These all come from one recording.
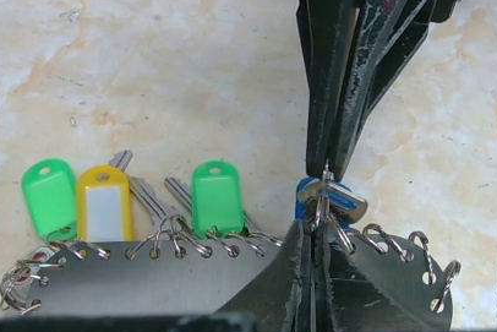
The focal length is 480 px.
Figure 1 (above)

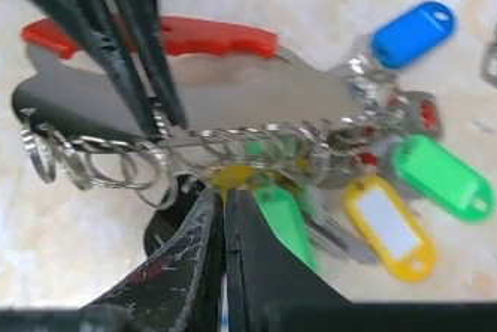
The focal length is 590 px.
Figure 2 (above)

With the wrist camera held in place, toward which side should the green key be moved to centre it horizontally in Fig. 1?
Right.
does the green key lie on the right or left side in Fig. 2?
Right.
